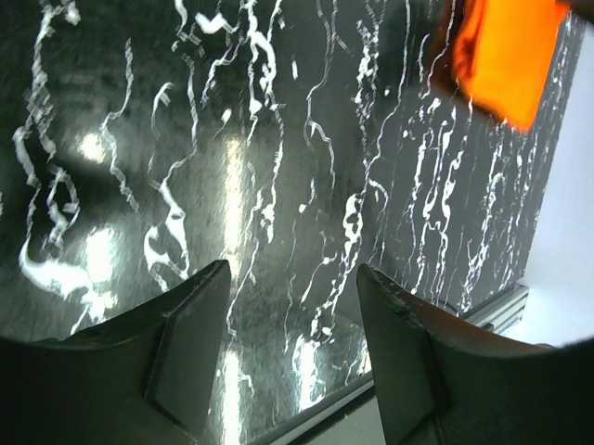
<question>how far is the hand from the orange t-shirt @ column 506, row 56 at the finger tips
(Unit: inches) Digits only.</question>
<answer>15.3</answer>
